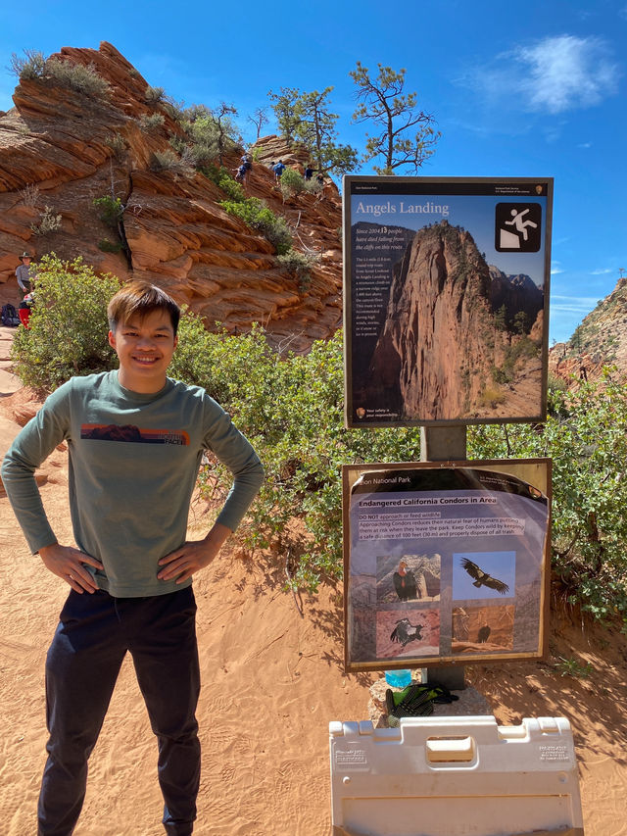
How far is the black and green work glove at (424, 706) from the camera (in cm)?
237.3
